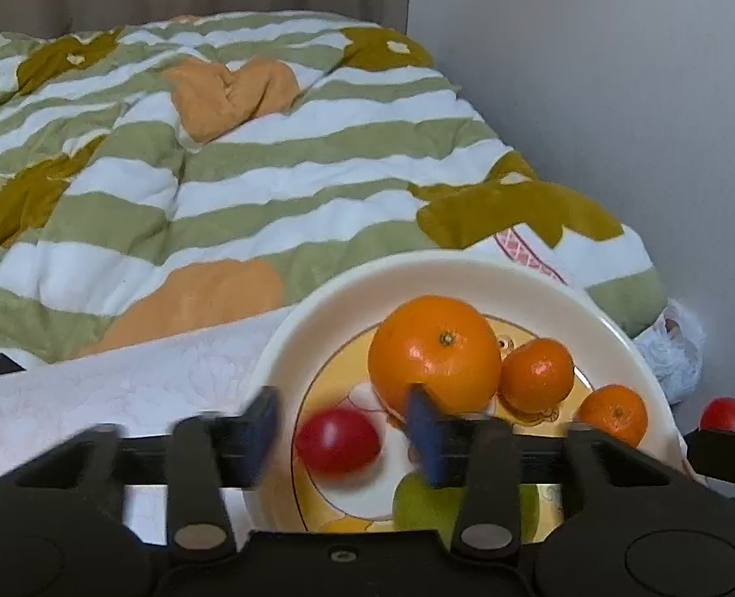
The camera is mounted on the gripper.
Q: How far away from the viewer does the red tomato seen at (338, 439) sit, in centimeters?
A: 17.8 cm
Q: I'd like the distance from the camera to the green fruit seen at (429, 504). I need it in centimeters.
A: 15.2 cm
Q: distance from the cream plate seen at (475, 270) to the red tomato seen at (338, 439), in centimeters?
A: 11.9 cm
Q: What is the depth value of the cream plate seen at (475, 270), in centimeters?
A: 25.0 cm
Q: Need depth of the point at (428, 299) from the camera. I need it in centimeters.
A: 21.0 cm
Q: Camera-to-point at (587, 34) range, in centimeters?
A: 65.7 cm
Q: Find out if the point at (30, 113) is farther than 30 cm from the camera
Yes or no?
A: yes
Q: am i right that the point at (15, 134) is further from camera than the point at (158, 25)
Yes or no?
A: no
